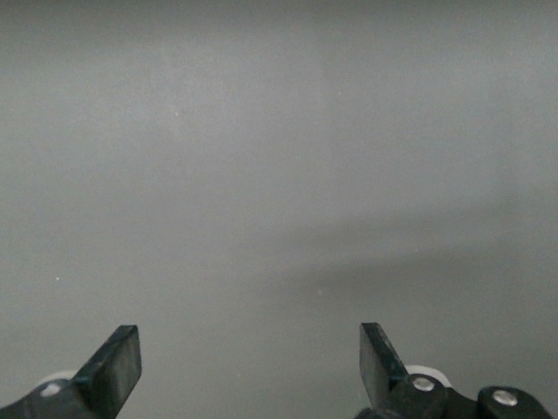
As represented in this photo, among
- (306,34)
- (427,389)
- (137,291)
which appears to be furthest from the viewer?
(137,291)

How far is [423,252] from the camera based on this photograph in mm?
563

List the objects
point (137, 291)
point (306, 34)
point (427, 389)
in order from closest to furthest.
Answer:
1. point (427, 389)
2. point (306, 34)
3. point (137, 291)

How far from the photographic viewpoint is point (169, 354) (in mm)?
575

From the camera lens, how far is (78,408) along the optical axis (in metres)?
0.10

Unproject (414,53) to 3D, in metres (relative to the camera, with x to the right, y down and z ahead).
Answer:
(0.187, -0.216, 0.519)

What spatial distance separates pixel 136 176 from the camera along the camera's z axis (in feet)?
1.75

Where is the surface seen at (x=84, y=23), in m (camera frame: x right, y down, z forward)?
(-0.263, -0.250, 0.499)

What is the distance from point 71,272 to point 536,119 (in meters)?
0.71

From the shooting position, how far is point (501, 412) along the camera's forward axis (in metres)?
0.09

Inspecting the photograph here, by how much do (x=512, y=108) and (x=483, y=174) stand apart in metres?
0.10

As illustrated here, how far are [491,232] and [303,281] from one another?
0.29 metres

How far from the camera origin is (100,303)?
0.56 meters

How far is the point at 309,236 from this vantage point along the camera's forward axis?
1.816 feet

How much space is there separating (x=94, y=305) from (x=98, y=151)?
0.751 ft

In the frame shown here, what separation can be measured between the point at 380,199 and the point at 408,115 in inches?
4.89

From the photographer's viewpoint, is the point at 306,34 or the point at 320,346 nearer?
the point at 306,34

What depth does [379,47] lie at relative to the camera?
1.693ft

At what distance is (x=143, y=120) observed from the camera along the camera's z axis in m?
0.52

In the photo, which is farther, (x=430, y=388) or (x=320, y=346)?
(x=320, y=346)

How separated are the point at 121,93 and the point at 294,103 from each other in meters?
0.24

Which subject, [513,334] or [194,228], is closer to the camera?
[194,228]

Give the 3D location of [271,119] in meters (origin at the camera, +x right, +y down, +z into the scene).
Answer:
(-0.011, -0.126, 0.526)
